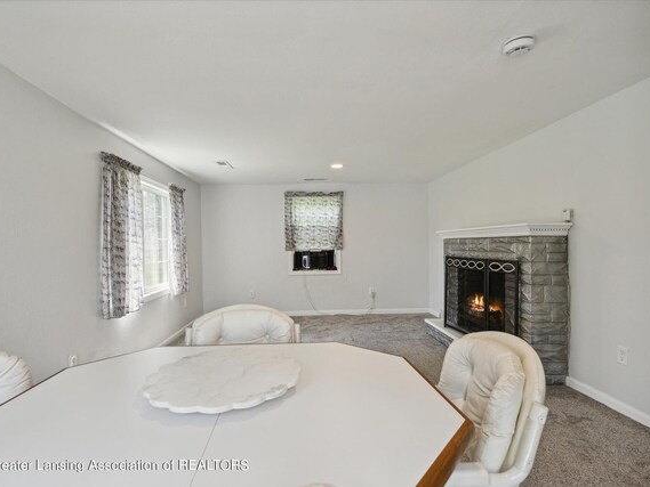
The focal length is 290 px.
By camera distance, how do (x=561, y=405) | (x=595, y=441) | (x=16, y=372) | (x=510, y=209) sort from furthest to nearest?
(x=510, y=209) → (x=561, y=405) → (x=595, y=441) → (x=16, y=372)

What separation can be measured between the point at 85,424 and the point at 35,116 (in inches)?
83.3

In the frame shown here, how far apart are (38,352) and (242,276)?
3.21m

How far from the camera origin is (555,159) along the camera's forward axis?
2.70 m

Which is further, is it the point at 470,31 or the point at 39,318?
the point at 39,318

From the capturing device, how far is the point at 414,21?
4.57 feet

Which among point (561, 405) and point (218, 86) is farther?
point (561, 405)

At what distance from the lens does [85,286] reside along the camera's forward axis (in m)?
2.29

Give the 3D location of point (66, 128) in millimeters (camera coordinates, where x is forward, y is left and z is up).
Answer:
(2125, 1956, 872)

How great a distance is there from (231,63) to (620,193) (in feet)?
9.29

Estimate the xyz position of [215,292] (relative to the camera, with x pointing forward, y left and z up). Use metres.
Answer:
(5.00, 1.93, -0.86)

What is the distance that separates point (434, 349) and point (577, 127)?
2.54 m

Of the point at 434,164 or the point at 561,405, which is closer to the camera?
the point at 561,405

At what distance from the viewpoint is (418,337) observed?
3.90 meters

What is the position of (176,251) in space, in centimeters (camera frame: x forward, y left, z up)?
(383, 200, -11)

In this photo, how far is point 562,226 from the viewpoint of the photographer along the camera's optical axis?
8.43 ft

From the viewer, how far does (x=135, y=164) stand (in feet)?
9.84

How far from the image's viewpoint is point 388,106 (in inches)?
88.3

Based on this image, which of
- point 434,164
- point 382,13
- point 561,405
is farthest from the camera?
point 434,164

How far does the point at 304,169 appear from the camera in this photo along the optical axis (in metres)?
4.05

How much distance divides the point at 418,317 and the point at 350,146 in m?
3.11

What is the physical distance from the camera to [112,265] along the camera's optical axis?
2.48 meters

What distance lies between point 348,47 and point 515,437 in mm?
1852
